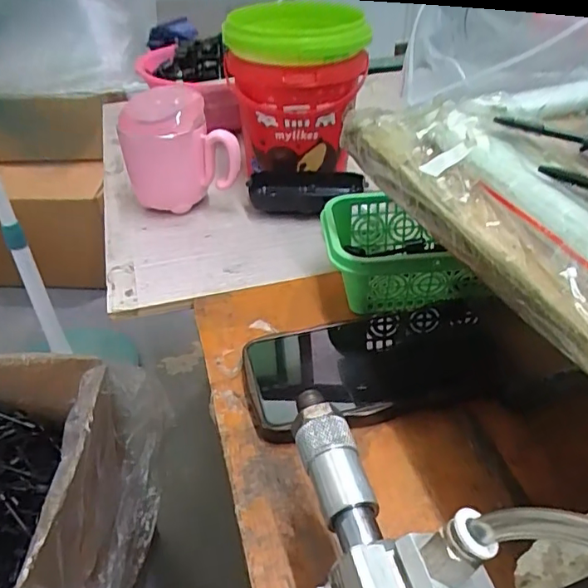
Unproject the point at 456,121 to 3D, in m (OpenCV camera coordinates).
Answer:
(0.085, -0.091, 0.284)

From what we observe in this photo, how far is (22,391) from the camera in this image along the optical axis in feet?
2.536

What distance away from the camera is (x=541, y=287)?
0.198 m

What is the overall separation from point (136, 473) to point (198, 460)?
0.358 metres

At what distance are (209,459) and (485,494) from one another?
87.5 centimetres

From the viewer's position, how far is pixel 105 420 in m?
0.686

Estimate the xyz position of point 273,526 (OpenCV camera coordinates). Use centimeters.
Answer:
(-1.0, 11.6, 26.9)

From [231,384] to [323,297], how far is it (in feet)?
0.335

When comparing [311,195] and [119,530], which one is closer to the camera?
[311,195]

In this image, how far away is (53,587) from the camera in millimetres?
543

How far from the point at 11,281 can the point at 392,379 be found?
1.535 metres

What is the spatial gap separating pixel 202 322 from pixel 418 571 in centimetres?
26.0

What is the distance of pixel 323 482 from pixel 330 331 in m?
0.181

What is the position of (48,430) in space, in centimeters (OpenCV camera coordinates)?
(-37.1, 20.7, 81.2)

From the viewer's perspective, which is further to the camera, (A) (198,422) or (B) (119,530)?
(A) (198,422)

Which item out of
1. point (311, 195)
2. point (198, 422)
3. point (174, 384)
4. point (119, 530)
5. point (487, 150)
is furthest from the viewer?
point (174, 384)

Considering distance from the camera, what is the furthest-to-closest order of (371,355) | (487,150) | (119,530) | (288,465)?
(119,530)
(371,355)
(288,465)
(487,150)

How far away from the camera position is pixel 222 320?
39.2 cm

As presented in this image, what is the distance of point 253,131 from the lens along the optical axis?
527 mm

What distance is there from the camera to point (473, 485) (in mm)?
281

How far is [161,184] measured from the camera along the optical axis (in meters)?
0.561

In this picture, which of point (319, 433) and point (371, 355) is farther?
point (371, 355)

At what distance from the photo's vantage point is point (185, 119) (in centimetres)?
45.5
